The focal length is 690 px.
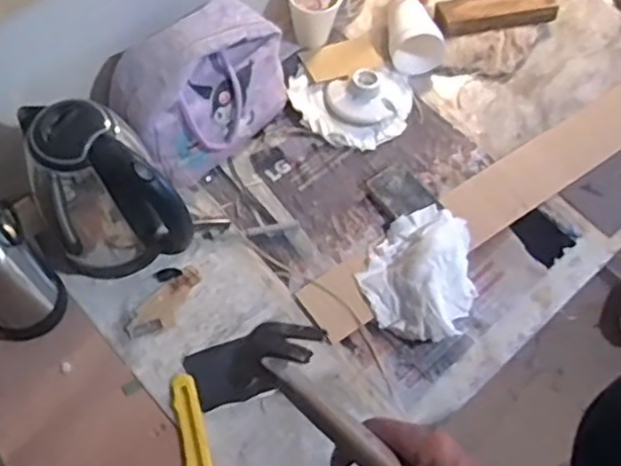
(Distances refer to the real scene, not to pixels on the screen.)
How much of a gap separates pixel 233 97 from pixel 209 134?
0.206ft

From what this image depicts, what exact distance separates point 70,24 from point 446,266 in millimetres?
569

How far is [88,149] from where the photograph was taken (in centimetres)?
70.1

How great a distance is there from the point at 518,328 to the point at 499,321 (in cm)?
2.4

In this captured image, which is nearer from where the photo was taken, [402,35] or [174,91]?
[174,91]

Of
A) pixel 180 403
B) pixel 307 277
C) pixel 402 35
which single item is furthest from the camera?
pixel 402 35

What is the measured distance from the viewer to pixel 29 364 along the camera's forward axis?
810 mm

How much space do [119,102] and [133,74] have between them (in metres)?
0.05

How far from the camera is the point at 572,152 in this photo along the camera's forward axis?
98.5cm

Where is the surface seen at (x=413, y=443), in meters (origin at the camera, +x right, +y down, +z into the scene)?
(0.065, 0.133, 0.438)

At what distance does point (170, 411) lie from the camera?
0.79 meters

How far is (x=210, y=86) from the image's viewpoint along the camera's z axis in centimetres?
87.8

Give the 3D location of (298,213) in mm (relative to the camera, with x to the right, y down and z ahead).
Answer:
(-15, -26, 914)

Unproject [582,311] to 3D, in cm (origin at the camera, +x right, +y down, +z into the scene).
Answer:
(66.3, 19.3, 171.5)

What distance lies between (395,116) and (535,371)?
90.8 cm

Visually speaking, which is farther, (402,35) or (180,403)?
(402,35)

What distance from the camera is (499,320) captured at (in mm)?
867

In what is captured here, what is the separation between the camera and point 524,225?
918 mm

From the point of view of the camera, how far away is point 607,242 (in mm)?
918

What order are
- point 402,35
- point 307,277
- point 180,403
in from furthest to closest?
point 402,35
point 307,277
point 180,403

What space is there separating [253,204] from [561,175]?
1.382ft

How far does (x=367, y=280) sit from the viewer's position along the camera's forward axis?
869 mm

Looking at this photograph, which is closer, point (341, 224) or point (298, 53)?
point (341, 224)
